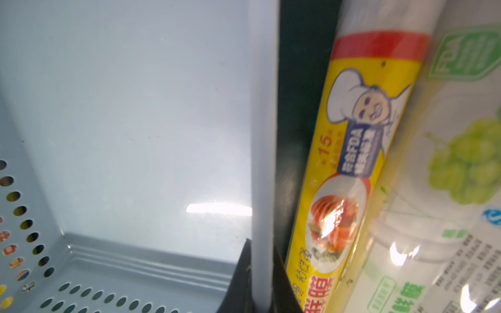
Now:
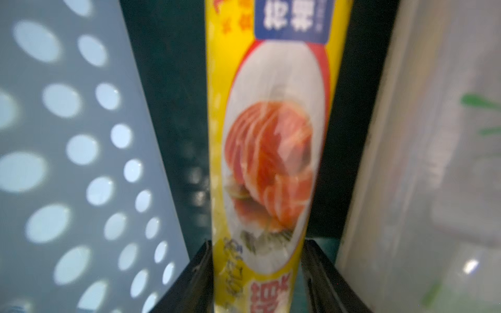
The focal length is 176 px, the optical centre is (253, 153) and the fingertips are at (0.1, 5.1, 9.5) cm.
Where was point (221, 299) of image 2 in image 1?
[291, 280]
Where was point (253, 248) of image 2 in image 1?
[317, 257]
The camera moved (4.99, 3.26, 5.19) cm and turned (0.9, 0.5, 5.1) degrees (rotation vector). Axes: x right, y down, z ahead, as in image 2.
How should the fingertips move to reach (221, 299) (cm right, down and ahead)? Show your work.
Match in image 1: (291, 280)
Lens distortion: small
With the camera's turn undone = (291, 280) rotated by (-0.9, -0.5, -5.1) degrees = (301, 280)
Shift in x = 301 - 221 = 80 px
Pixels from centre = 301 - 253 = 48 px
Depth = (focal length * move right - pixels from centre * move ahead) / shift = (176 * 4.99 - 48 * 5.19) / 80 = (878.24 - 249.12) / 80 = 629.12 / 80 = 7.9 cm
Right of the camera ≈ -1.5 cm
Down from the camera ≈ 6.1 cm
From the fingertips = (right, down, depth) - fingertips = (-1.5, 6.1, 7.9) - (0.1, 5.1, 9.5) = (-1.6, 1.0, -1.6) cm
Between the fingers? yes
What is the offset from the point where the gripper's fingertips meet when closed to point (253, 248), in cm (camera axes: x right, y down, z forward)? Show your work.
Match in image 1: (317, 257)
Lens distortion: small
With the camera's turn undone = (317, 257) rotated by (-0.9, -0.5, -5.1) degrees = (325, 254)
Shift in x = 325 - 253 = 72 px
Pixels from centre = 325 - 253 = 72 px
Depth = (focal length * move right - pixels from centre * move ahead) / shift = (176 * 4.99 - 72 * 5.19) / 72 = (878.24 - 373.68) / 72 = 504.56 / 72 = 7.0 cm
Right of the camera ≈ 0.0 cm
Down from the camera ≈ 3.5 cm
From the fingertips = (right, down, depth) - fingertips = (0.0, 3.5, 7.0) - (0.1, 5.1, 9.5) = (-0.1, -1.6, -2.5) cm
Between the fingers? no
